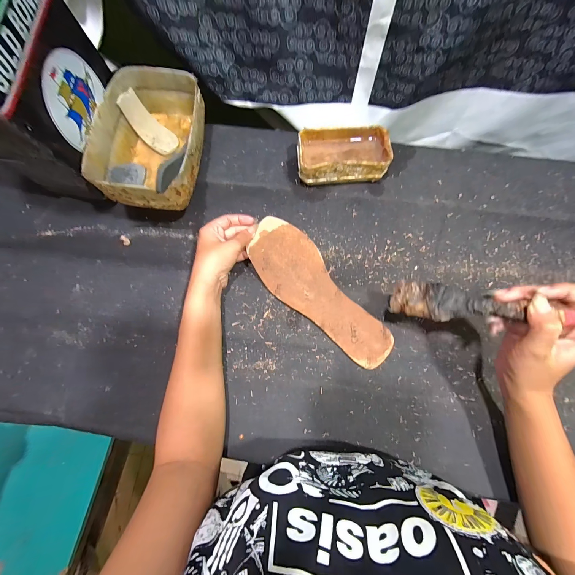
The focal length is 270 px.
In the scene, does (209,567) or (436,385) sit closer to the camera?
(209,567)

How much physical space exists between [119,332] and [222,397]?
172mm

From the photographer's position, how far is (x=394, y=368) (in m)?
0.347

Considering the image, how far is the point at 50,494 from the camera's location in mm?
600

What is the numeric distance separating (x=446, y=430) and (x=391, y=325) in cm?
13.8

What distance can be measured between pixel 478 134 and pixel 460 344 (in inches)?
19.59

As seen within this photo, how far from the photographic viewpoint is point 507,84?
0.477m

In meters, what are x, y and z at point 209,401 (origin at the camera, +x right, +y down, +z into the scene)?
(-0.086, 0.127, 0.301)

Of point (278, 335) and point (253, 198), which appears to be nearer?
point (278, 335)

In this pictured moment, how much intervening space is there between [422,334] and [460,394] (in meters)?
0.084

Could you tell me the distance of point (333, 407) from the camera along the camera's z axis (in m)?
0.337

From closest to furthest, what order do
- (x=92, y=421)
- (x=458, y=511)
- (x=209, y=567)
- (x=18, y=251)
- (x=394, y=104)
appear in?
(x=209, y=567), (x=458, y=511), (x=92, y=421), (x=18, y=251), (x=394, y=104)

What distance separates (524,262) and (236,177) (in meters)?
0.451

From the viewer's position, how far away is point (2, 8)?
23.2 centimetres

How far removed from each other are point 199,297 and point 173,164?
6.19 inches

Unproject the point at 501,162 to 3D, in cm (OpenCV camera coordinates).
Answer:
(32.5, -19.0, 41.2)

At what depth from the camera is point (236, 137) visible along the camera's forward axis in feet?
1.370

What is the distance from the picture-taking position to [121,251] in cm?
40.0

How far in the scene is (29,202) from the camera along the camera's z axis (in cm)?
42.2

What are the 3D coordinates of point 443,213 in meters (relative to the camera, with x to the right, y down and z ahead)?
(0.230, -0.108, 0.399)

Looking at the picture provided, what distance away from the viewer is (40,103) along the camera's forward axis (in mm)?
278

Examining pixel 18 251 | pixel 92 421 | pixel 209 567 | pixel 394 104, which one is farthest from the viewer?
pixel 394 104

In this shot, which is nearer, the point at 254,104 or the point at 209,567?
the point at 209,567
